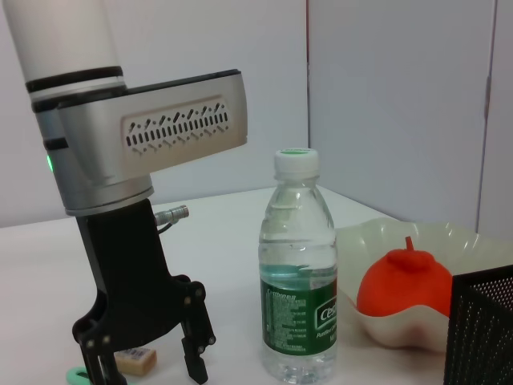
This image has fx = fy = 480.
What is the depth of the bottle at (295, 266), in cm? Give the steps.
Actual size ~ 5.7 cm
Endpoints: (259, 268), (336, 265)
Size in pixels = sqrt((336 - 259)**2 + (268 - 265)**2) = 77 px
Distance from the camera = focal length * actual size / size in pixels = 480 * 5.7 / 77 = 35.5 cm
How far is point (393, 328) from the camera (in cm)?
37.7
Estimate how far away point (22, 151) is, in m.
0.751
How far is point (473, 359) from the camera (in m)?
0.289
